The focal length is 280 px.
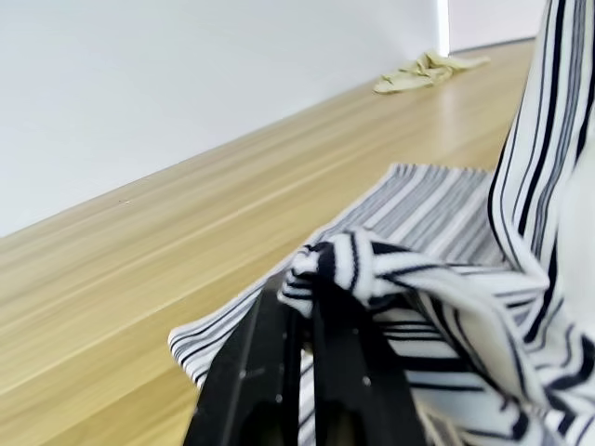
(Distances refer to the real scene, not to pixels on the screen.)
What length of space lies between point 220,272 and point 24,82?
0.543m

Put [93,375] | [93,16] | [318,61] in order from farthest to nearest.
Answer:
[318,61]
[93,16]
[93,375]

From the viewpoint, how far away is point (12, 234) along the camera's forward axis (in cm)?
57.6

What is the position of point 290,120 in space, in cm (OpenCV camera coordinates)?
(-2.8, -30.5, 71.2)

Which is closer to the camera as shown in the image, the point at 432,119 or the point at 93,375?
the point at 93,375

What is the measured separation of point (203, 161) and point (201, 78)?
16.7 cm

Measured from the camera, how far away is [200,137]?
64.2cm

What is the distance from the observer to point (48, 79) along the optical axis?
0.488 m

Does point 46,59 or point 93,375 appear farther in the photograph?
point 46,59

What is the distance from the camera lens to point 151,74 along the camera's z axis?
1.809 feet

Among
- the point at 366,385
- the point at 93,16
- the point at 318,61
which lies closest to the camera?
the point at 366,385

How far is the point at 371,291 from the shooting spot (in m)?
0.071

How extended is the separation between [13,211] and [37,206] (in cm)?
4.0

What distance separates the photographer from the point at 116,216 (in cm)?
48.5

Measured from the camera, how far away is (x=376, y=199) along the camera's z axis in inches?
11.75

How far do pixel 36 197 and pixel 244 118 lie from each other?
0.453 metres

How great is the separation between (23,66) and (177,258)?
48.7 cm

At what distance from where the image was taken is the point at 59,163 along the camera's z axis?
541 millimetres

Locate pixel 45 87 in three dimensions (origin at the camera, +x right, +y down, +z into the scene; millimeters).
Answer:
(-453, -270, 490)

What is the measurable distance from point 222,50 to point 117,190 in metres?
0.375

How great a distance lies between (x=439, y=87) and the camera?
1.908ft

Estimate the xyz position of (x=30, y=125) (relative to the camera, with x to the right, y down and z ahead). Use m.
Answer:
(-0.488, -0.207, 0.500)

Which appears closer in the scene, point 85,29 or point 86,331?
point 86,331
